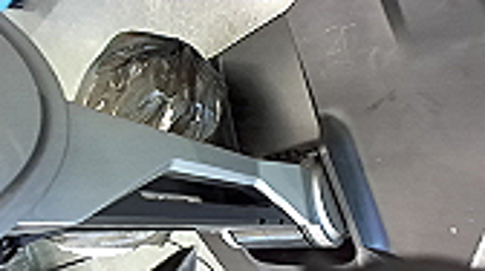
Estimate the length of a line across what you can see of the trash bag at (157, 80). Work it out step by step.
True span ~ 20.1 cm
Opposite edges: (93, 61), (220, 100)
Span in the image = sqrt((220 - 93)**2 + (100 - 61)**2) = 133 px
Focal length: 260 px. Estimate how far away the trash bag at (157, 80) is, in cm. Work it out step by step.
Depth = focal length * true span / span in the image = 260 * 20.1 / 133 = 39.3 cm
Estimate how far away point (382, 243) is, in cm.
35.3
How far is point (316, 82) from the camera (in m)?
0.39
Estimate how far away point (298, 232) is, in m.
0.34
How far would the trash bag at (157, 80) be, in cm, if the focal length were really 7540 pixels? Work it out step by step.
Depth = focal length * true span / span in the image = 7540 * 20.1 / 133 = 1139.5 cm
